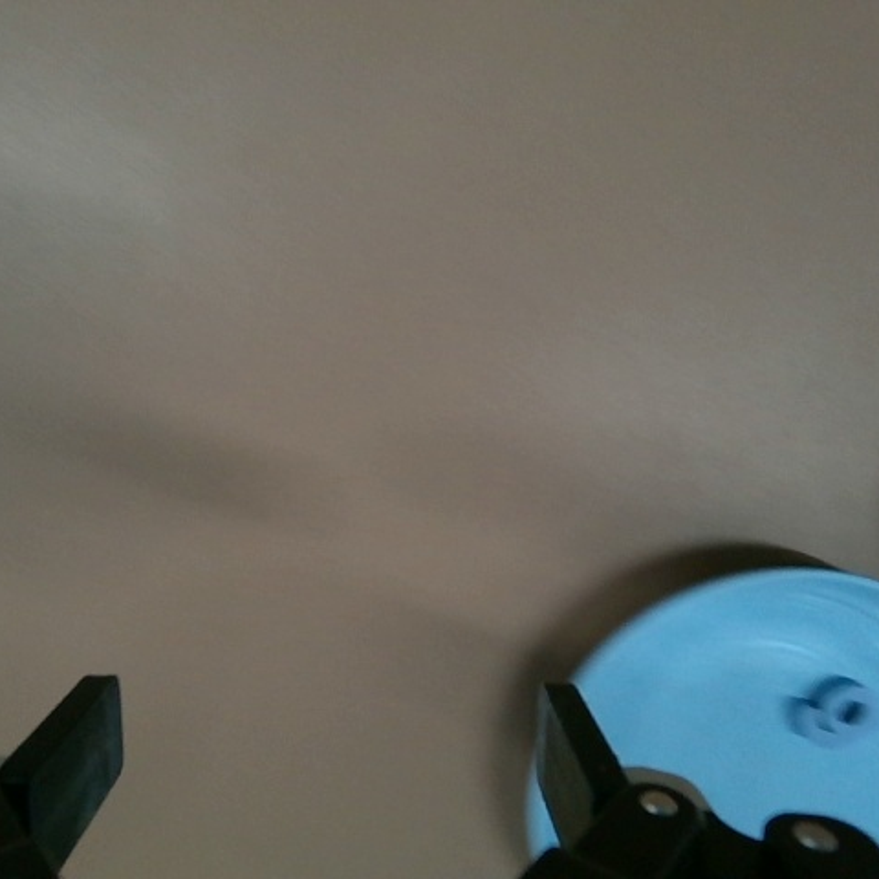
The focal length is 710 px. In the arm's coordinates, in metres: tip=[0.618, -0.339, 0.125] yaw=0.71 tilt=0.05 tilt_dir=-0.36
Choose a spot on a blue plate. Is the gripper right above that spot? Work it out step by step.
Blue plate: at (786, 687)
Spot straight below the gripper: (343, 559)
Offset right in the picture ≈ 0.185 m
Offset up in the picture ≈ -0.060 m
Picture right, in the arm's axes = (cos(yaw), sin(yaw)) = (cos(0.71), sin(0.71)) = (0.758, 0.652)
Picture up, in the arm's axes = (-sin(yaw), cos(yaw)) = (-0.652, 0.758)
Move = offset right * picture right + offset up * picture up = 0.185 * (0.758, 0.652) + (-0.060) * (-0.652, 0.758) = (0.179, 0.075) m
Goal = tip + move = (0.618, -0.339) + (0.179, 0.075) = (0.797, -0.264) m
Length of the move = sqrt(0.179^2 + 0.075^2) = 0.194 m
Lined up (within 0.02 m)? 0.194 >= 0.02, so no
